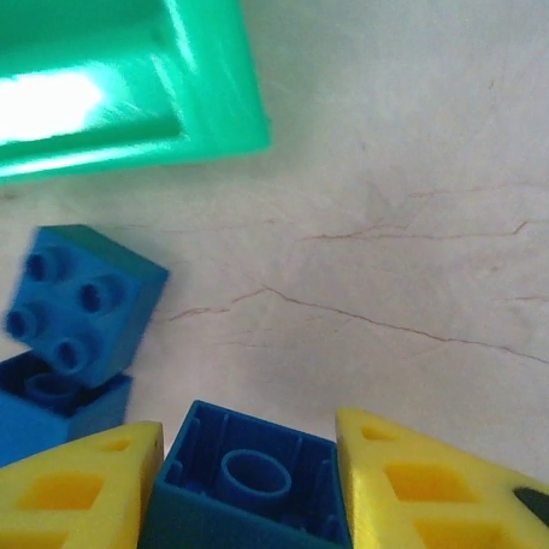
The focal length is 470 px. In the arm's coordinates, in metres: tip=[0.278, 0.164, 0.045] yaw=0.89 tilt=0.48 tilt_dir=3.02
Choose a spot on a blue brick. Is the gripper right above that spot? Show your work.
Blue brick: pixel (251, 471)
Going straight down, the gripper lands at: (240, 440)
Gap right in the image ~ 0.006 m
Gap up in the image ~ 0.001 m
Image right, in the arm's axes = (cos(yaw), sin(yaw)) = (cos(0.89), sin(0.89)) = (0.629, 0.777)
Image up, in the arm's axes = (-sin(yaw), cos(yaw)) = (-0.777, 0.629)
Move = gap right * image right + gap up * image up = 0.006 * (0.629, 0.777) + 0.001 * (-0.777, 0.629) = (0.003, 0.005) m
Target = tip + move = (0.278, 0.164) + (0.003, 0.005) = (0.281, 0.169) m
Length of the move = sqrt(0.003**2 + 0.005**2) = 0.006 m
Lined up (within 0.02 m)? 0.006 < 0.02, so yes
